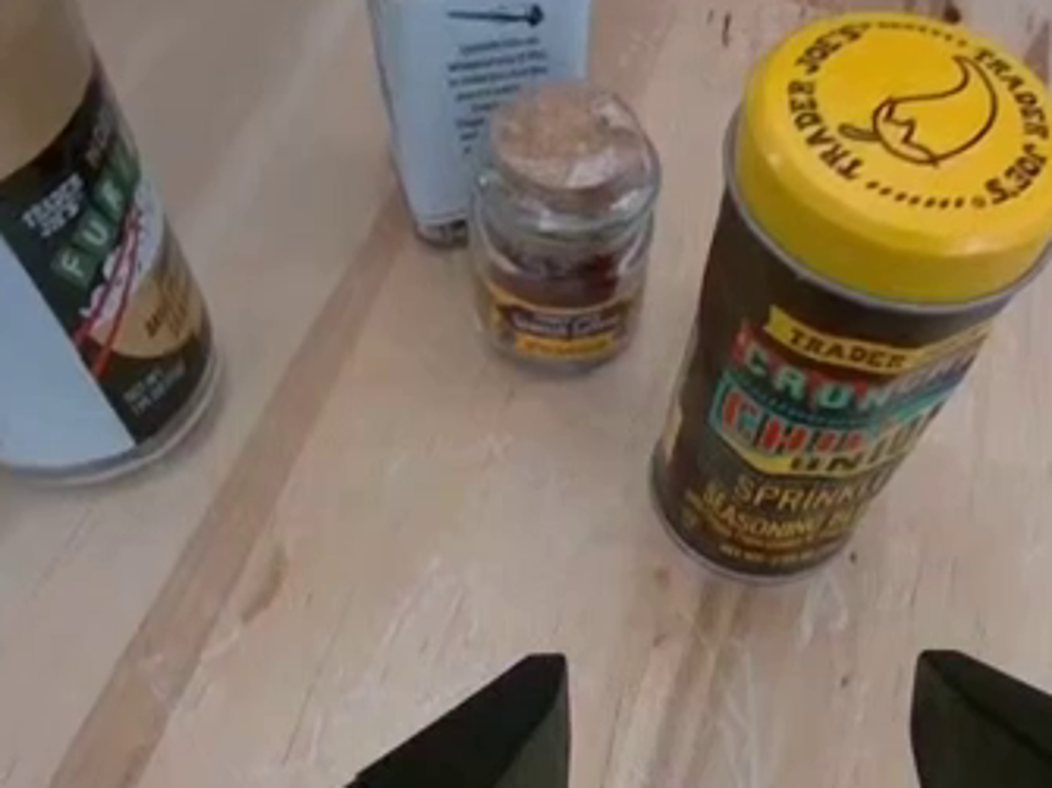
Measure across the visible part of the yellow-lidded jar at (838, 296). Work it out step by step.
Real size ≈ 4.4 cm
Endpoints: (709, 266), (987, 331)
Size in pixels = √((987 - 709)² + (331 - 266)²) = 285 px
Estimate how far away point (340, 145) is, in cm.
27.4
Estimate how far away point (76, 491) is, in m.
0.22
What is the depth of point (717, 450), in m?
0.19
